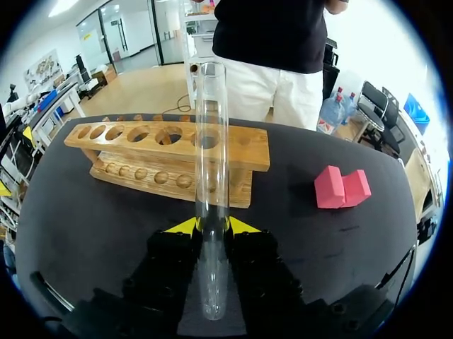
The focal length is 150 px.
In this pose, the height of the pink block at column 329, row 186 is 3.9 cm.
